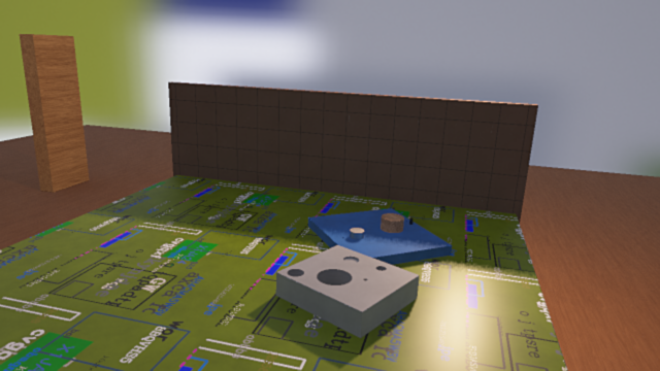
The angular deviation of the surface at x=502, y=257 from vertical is 90°.
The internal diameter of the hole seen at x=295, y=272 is 26 mm.
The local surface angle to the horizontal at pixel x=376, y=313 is 90°.
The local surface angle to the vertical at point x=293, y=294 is 0°.
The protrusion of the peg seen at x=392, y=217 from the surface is 25 mm.
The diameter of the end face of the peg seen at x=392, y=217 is 45 mm.
